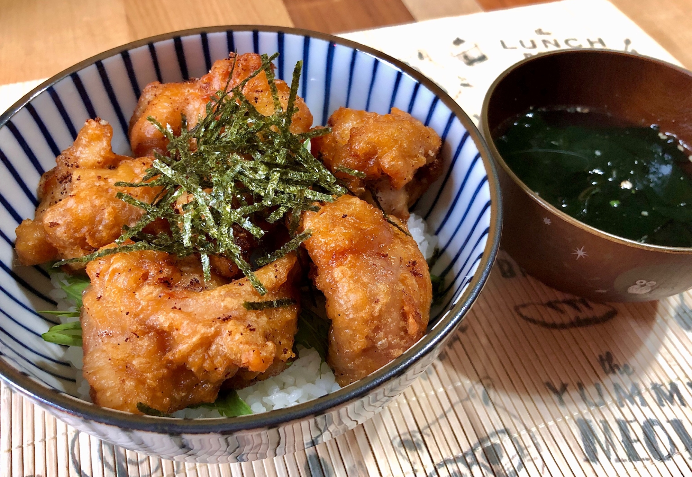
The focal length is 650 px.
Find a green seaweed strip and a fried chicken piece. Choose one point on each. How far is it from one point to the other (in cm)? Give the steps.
Green seaweed strip: pixel (268, 304), depth ≈ 19.1 cm
Fried chicken piece: pixel (178, 330), depth ≈ 18.3 cm
Offset in the image plane ≈ 2.5 cm
Depth offset = 19.1 - 18.3 = 0.8 cm
Distance = sqrt(offset in the image plane^2 + depth offset^2) = sqrt(2.5^2 + 0.8^2) = 2.6 cm
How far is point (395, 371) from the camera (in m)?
0.171
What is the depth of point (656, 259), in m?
0.219
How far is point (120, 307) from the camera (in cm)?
18.8
